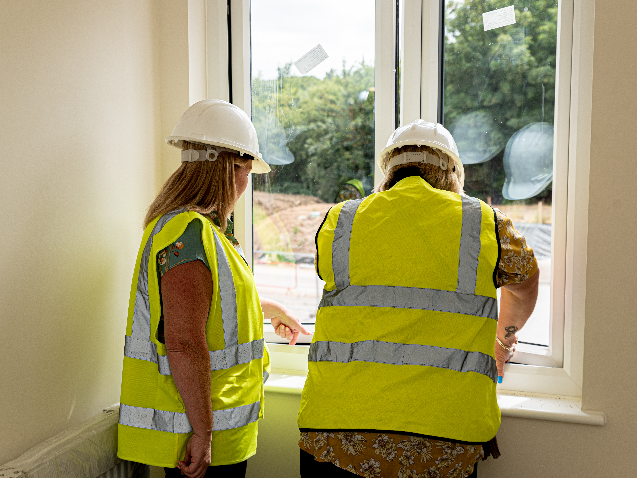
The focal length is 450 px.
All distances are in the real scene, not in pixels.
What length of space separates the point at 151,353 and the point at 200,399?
0.60 ft

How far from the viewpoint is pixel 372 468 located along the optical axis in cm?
110

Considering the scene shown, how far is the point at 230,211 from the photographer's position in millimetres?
1334

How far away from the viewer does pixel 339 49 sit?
6.08 feet

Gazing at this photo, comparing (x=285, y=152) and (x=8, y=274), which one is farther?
(x=285, y=152)

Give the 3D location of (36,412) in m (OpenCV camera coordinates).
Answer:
(-0.78, 0.48, 1.25)

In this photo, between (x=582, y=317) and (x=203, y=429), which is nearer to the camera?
(x=203, y=429)

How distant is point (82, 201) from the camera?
1.41 metres

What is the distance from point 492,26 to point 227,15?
3.61 ft

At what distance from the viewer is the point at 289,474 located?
171 cm

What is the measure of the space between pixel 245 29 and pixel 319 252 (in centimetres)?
126

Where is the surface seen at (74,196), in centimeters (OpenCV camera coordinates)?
(-74, -13, 137)

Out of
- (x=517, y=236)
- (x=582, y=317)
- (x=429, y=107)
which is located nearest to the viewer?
(x=517, y=236)

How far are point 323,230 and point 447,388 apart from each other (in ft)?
1.63

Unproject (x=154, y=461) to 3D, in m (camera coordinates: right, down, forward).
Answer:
(-0.42, 0.58, 1.17)

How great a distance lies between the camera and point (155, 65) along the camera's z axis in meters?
1.82

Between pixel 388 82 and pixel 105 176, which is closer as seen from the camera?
pixel 105 176

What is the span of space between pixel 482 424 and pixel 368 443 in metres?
0.28

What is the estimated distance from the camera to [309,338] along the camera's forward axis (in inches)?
77.6

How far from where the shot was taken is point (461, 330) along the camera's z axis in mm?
1077

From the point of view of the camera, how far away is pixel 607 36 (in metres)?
1.34

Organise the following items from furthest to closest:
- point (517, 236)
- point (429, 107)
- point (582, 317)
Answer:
1. point (429, 107)
2. point (582, 317)
3. point (517, 236)

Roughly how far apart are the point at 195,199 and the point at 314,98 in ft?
2.84
